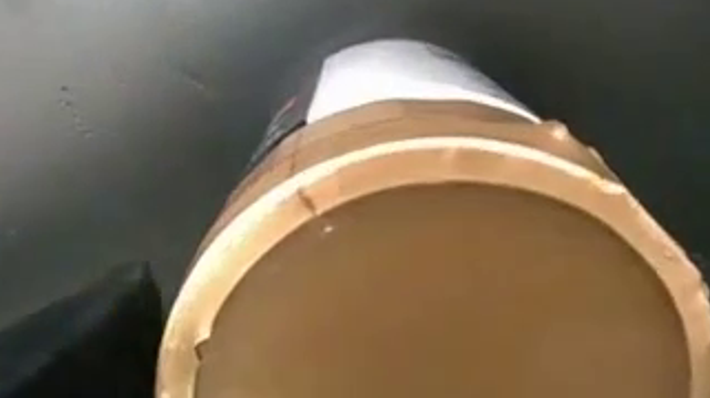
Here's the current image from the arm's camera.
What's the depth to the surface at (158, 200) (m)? 0.19 metres
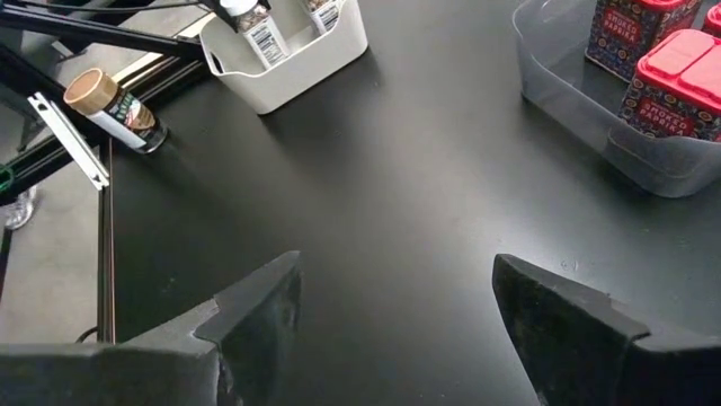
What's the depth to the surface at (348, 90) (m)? 0.46 metres
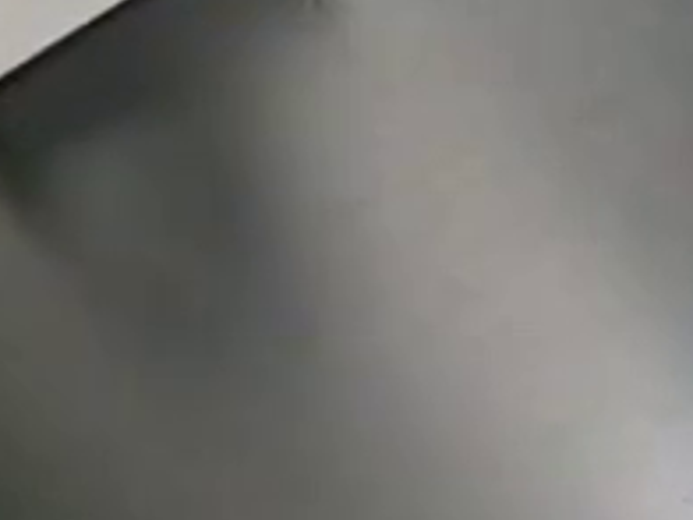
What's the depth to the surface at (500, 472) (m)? 0.33 metres
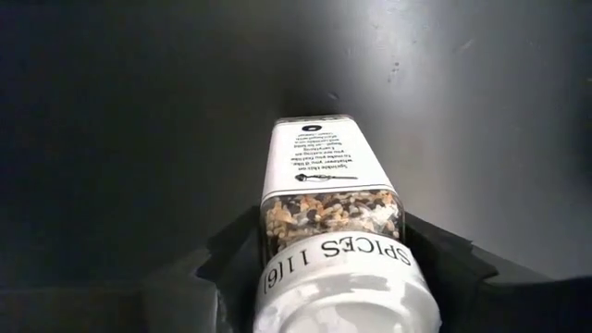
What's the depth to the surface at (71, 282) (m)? 0.23 metres
